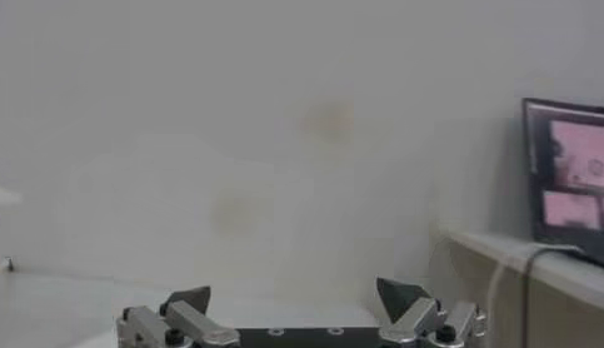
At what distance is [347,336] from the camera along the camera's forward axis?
164 mm

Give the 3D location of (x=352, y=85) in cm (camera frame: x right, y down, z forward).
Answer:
(8.7, -15.5, 74.5)

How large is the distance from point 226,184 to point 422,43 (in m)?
0.430

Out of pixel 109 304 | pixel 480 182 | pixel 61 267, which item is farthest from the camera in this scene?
pixel 480 182

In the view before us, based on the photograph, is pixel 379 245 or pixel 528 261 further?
pixel 379 245

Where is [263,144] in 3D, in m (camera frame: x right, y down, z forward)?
(-0.069, -0.051, 0.727)

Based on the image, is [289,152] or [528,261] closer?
[528,261]

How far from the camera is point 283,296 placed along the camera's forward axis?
742 millimetres

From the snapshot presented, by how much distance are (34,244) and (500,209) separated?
855 mm

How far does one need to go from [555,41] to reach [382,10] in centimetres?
34.0

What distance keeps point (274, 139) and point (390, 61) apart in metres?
0.249

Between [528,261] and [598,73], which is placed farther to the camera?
[598,73]

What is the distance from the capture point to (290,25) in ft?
2.370

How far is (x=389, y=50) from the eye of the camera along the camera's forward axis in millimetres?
753

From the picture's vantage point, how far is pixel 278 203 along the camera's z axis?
736 millimetres

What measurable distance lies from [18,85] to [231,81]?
1.209 feet

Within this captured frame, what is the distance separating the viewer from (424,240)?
786mm

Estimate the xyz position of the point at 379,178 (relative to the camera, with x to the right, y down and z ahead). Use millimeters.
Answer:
(140, 9, 764)

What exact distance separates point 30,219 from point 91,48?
31.4cm

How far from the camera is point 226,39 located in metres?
0.708

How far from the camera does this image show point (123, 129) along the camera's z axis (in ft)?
2.286

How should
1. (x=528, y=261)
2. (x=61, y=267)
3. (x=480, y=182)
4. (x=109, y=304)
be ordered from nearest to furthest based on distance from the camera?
(x=528, y=261), (x=109, y=304), (x=61, y=267), (x=480, y=182)

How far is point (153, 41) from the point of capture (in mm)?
696
